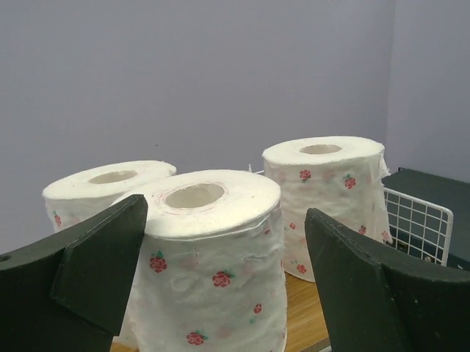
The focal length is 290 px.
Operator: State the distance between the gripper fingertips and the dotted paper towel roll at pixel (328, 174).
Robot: The dotted paper towel roll at pixel (328, 174) sits 0.114 m from the gripper's fingertips.
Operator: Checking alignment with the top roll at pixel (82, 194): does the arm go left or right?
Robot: The side of the gripper that the top roll at pixel (82, 194) is on is the left.
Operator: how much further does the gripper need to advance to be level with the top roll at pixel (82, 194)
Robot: Counting only the direction the gripper points, the top roll at pixel (82, 194) is ahead of the jaw tips by 0.045 m.
